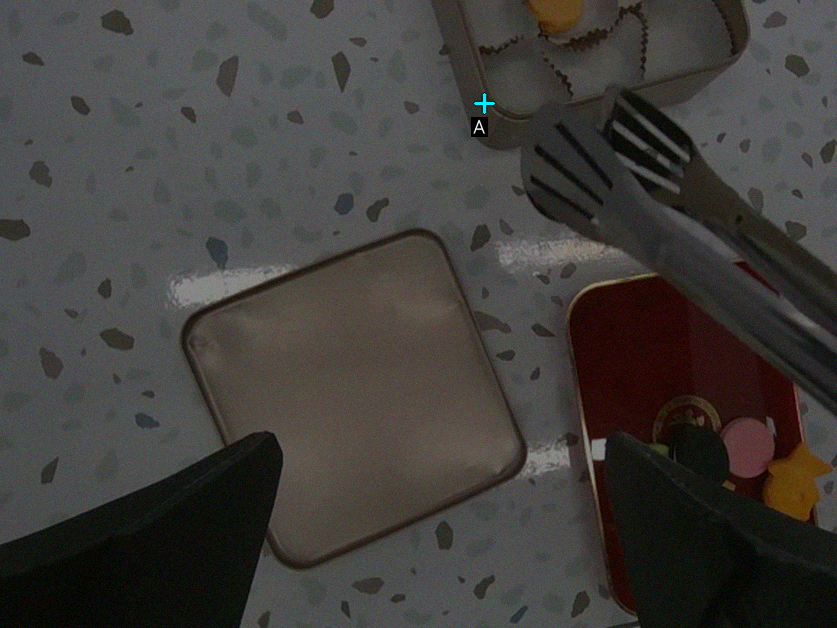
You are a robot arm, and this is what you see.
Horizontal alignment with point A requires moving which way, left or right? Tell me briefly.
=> Point A? right.
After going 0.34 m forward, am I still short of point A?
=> no
